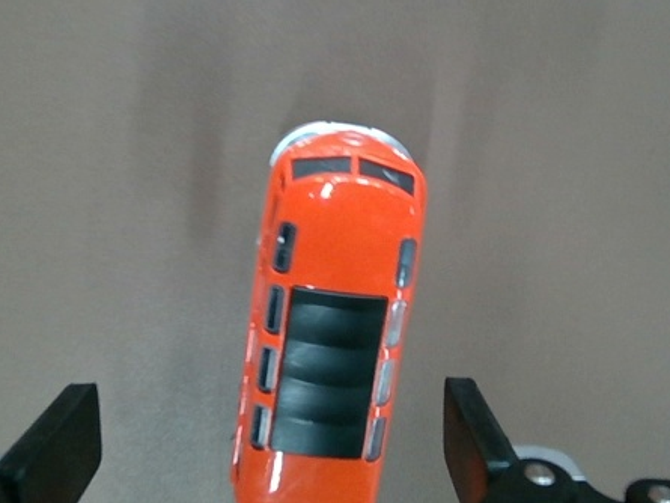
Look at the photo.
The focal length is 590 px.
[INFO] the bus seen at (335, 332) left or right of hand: right
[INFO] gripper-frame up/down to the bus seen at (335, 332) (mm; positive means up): +21
